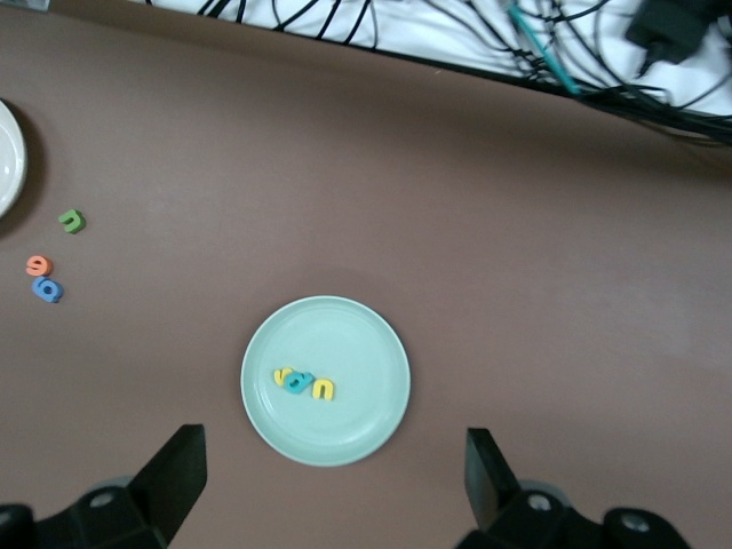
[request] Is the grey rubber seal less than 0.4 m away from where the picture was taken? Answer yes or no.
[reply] There isn't a grey rubber seal in this view.
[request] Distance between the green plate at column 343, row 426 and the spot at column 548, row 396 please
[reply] 0.252 m
